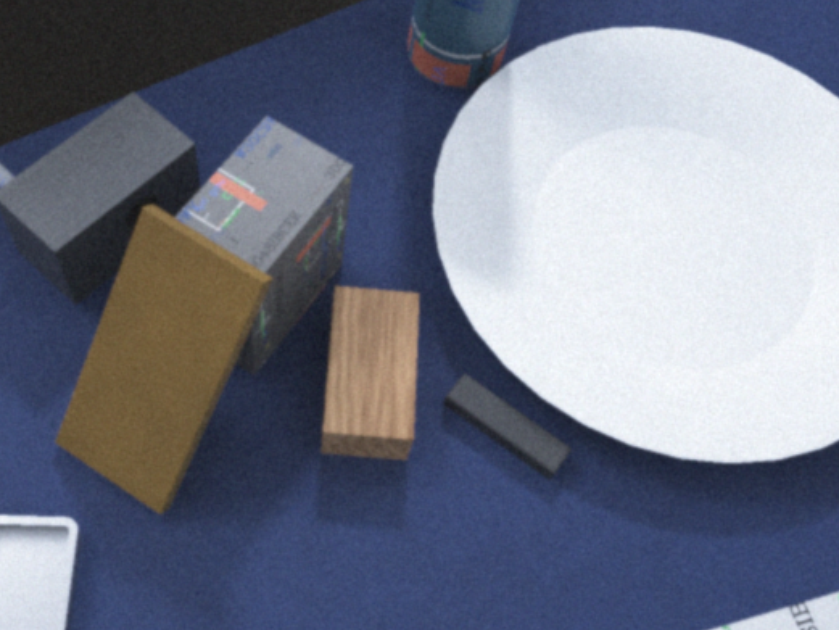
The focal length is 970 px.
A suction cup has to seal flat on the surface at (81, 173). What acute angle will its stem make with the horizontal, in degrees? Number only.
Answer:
90
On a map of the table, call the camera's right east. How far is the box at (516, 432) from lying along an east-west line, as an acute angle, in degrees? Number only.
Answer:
36
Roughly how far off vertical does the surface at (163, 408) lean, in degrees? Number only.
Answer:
42
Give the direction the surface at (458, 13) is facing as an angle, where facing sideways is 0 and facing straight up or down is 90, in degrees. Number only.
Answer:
0
